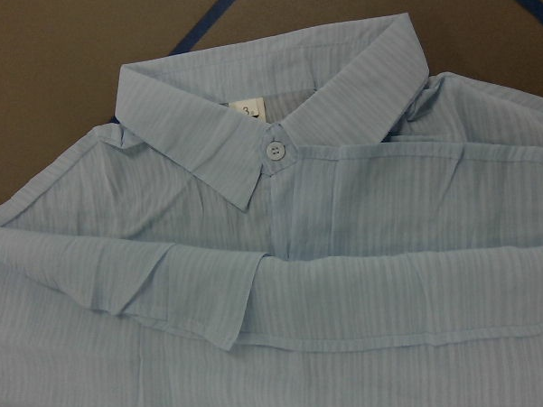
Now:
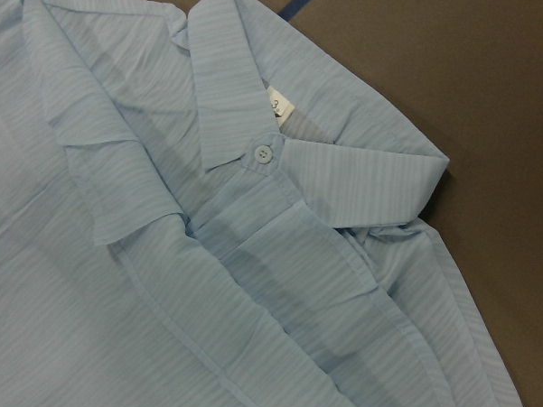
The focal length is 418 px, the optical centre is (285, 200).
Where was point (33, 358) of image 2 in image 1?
out of view
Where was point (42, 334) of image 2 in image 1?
out of view
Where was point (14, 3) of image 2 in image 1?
out of view
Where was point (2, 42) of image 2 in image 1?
out of view
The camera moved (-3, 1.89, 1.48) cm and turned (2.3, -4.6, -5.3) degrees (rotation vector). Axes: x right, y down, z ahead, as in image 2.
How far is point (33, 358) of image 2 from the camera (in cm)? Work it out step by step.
In image 1: out of view, so can't triangulate
Depth by eye ≈ 33.4 cm
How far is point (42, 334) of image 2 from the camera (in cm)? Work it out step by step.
In image 1: out of view, so can't triangulate
Depth by eye ≈ 33.3 cm
